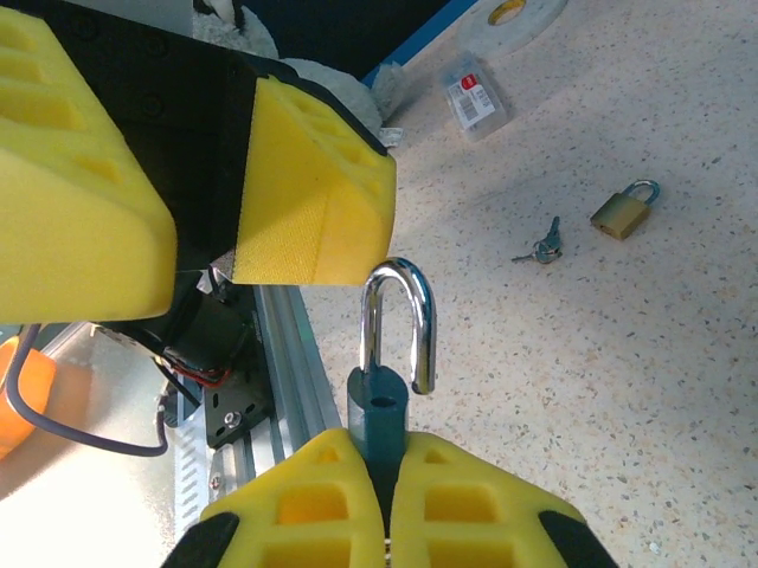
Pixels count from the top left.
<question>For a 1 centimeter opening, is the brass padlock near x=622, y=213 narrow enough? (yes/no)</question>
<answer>No.</answer>
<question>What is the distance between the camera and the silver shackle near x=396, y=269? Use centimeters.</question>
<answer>8.4 centimeters from the camera.</answer>
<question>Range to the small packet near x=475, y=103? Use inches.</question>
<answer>It's about 16.4 inches away.</answer>
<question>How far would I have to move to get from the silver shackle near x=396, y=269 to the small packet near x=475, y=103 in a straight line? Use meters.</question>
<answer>Close to 0.379 meters.</answer>
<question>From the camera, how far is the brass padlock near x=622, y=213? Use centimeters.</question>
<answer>Maybe 28.5 centimeters.</answer>
